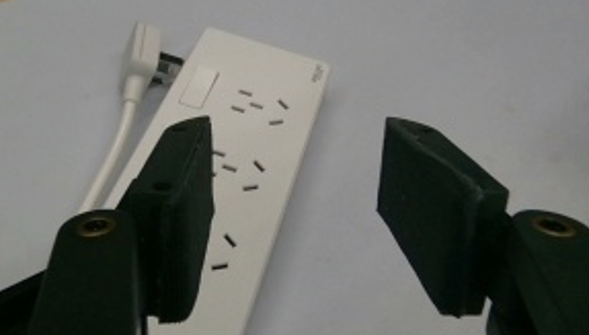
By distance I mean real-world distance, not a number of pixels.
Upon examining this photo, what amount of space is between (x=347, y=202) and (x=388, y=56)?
123 millimetres

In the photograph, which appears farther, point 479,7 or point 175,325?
point 479,7

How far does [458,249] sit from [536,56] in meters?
0.32

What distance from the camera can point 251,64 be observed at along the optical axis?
0.884 ft

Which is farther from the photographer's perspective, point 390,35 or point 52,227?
point 390,35

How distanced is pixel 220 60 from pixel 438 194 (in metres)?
0.21

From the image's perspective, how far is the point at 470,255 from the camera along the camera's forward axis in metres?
0.08

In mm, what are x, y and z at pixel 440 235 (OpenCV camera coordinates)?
(27, 13, 86)

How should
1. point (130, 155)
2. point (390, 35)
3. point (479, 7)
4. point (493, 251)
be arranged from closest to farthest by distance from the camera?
point (493, 251) < point (130, 155) < point (390, 35) < point (479, 7)

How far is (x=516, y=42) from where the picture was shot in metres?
0.35

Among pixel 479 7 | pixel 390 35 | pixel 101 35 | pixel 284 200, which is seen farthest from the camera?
pixel 479 7

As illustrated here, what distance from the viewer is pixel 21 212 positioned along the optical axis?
234 millimetres

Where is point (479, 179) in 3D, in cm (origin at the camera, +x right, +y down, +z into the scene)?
(3.3, 0.2, 8.2)

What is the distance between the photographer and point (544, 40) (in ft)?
1.17

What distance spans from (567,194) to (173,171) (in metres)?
0.28

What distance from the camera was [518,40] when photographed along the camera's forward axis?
35.1 centimetres

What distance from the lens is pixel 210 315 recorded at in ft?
0.66

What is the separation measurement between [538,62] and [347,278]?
0.23 metres

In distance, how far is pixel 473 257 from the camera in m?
0.08

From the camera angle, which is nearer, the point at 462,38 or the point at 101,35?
the point at 101,35

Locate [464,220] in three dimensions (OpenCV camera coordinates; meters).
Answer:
(0.029, 0.009, 0.080)

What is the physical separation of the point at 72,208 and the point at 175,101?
0.08 meters

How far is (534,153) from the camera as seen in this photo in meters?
0.30
